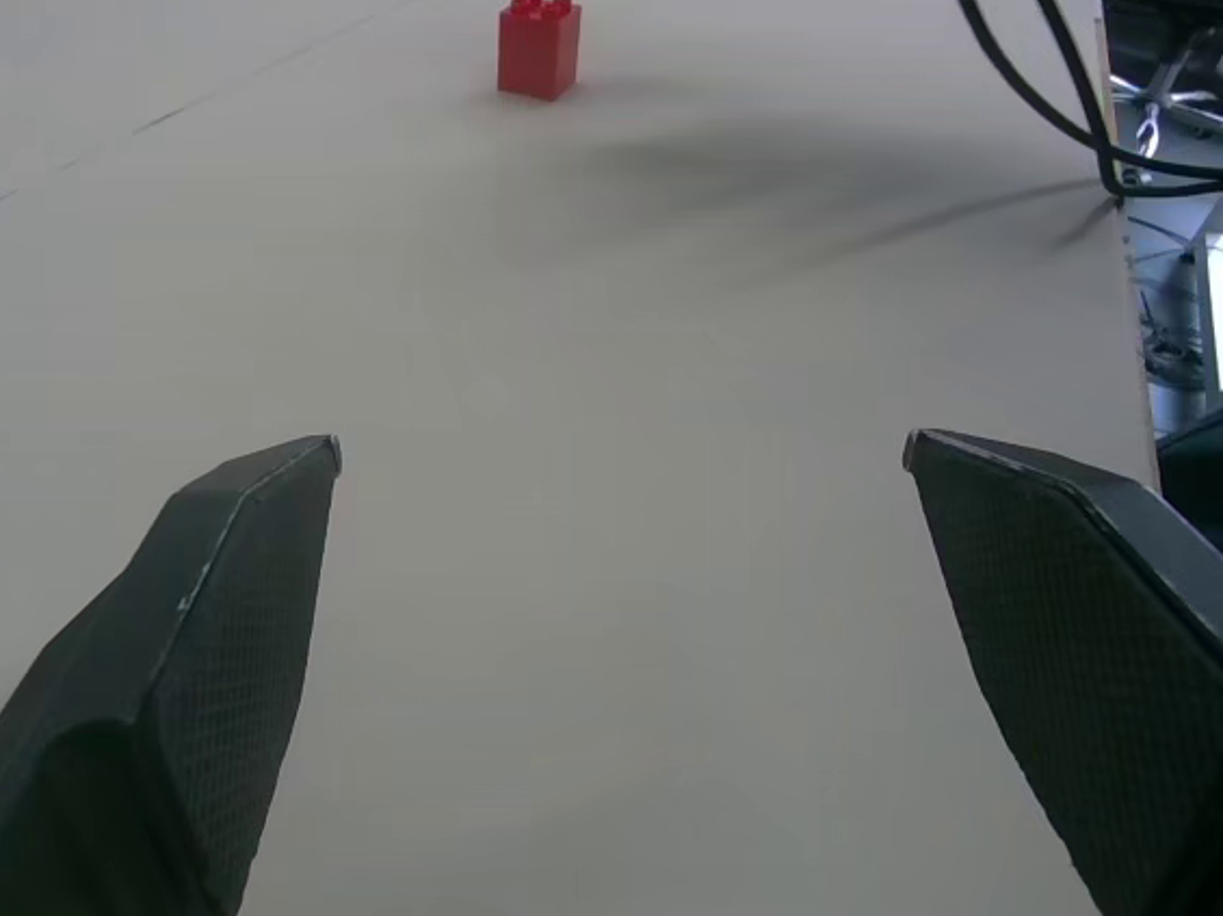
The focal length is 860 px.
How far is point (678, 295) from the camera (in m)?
0.285
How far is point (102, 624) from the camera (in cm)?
6.2
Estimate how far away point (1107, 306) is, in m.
0.293
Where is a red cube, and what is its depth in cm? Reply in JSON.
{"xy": [540, 46], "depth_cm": 39.6}
